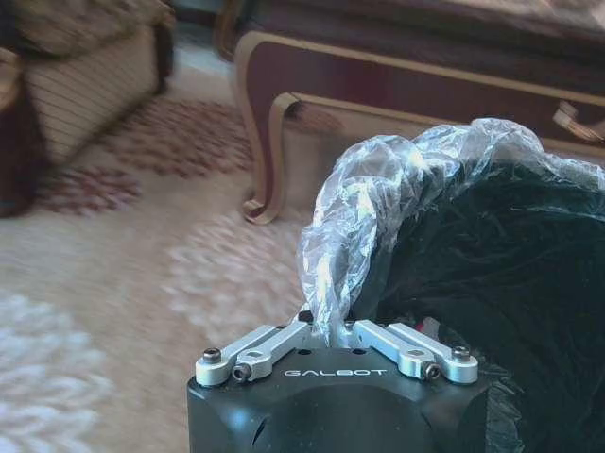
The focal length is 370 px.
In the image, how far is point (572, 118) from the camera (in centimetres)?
69.7

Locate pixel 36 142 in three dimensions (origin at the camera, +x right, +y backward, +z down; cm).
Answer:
(-56.1, -77.7, -18.6)

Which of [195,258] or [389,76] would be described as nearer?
[389,76]

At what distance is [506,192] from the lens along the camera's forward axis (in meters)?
0.23

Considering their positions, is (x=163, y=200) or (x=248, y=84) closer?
(x=248, y=84)

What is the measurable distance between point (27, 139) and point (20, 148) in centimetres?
3.1

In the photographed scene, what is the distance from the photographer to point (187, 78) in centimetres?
162.7

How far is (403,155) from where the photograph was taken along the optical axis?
0.21 metres

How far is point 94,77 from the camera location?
95.3 centimetres

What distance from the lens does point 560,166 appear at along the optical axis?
0.721ft

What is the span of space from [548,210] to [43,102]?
93.3cm

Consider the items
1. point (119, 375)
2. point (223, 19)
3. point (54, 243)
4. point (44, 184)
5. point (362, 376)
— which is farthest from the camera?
point (223, 19)

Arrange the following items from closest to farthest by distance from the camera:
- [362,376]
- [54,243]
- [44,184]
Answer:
[362,376], [54,243], [44,184]

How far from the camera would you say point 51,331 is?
0.58 meters

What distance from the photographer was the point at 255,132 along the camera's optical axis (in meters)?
0.76

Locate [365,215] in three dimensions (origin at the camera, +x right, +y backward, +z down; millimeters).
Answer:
(30, -183, -8)

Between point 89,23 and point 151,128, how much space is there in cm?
41.6

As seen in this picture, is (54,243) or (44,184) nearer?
(54,243)

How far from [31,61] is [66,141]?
196mm

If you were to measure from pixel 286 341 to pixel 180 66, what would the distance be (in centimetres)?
187.6

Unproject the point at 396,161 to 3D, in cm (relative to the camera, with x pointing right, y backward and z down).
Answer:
(5.1, -20.6, -3.8)

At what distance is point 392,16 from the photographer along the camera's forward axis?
595 mm

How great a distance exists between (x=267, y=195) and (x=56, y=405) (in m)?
0.53
